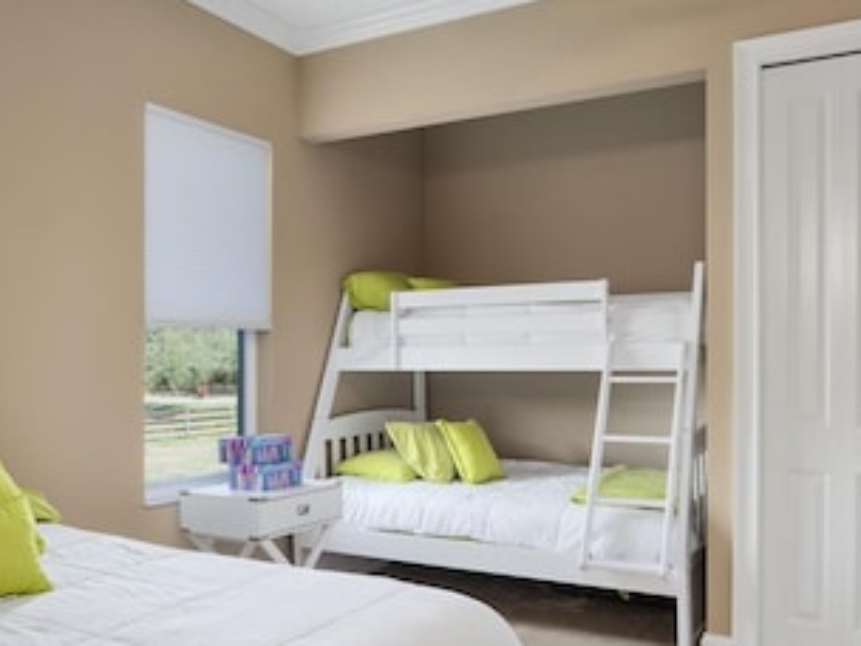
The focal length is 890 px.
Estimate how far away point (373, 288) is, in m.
4.715
